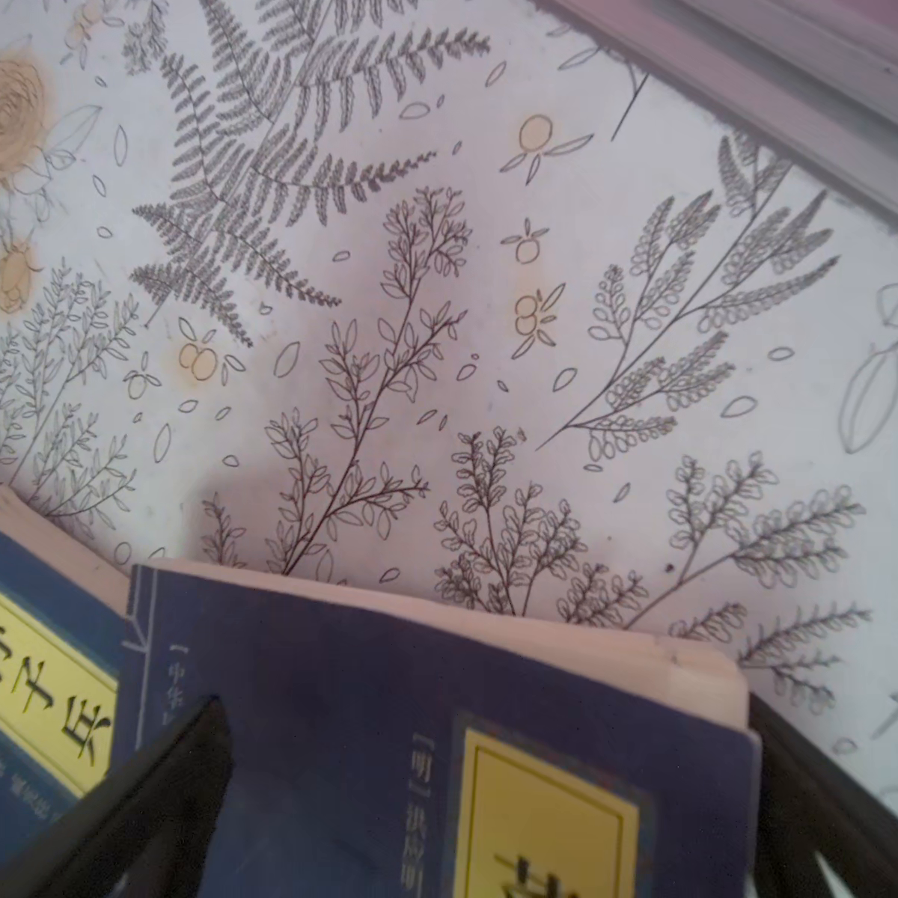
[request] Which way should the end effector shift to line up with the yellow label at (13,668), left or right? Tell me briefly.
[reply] It's left for the yellow label at (13,668).
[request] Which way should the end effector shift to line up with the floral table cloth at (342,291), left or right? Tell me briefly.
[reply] It's left for the floral table cloth.
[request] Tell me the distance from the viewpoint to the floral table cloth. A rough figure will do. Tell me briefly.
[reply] I'd say 13 centimeters.
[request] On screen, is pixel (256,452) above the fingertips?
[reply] Yes.
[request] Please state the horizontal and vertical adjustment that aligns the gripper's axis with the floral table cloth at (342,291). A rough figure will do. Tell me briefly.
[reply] It's 3 centimeters to the left and 6 centimeters up.
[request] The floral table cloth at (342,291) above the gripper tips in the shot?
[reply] Yes.
